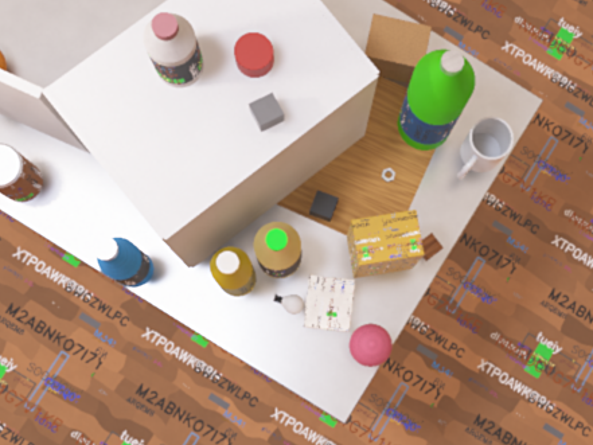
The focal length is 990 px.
The distance between the lens and the box at (x=385, y=244) is 1.4 m.
The block at (x=266, y=112) appears at a camera distance of 1.3 m.
The bottle at (x=233, y=272) appears at a camera distance of 1.4 m.
The estimated distance from the mug at (x=487, y=143) to the bottle at (x=233, y=272) is 0.5 m.
Measured in 3D, the distance from point (x=186, y=89) to the box at (x=385, y=244) is 0.4 m.
Point (x=523, y=159) lies at a distance from point (x=370, y=36) of about 1.0 m.
The estimated depth of the mug at (x=487, y=143) from the camera is 1.6 m.
